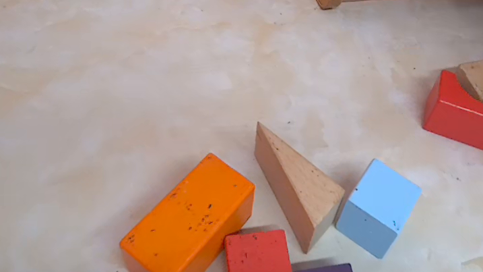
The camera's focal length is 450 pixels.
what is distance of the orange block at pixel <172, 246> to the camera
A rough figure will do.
20 cm from the camera.
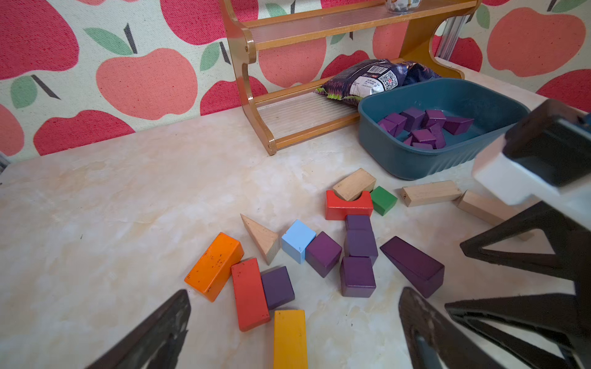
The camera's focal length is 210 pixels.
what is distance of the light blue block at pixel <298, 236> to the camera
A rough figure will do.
24 cm from the camera.
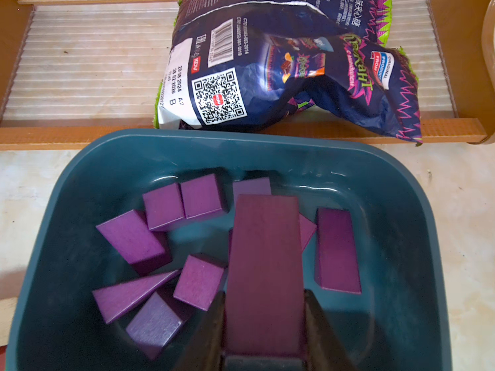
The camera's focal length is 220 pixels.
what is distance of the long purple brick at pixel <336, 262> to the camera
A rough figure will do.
17 cm from the camera.
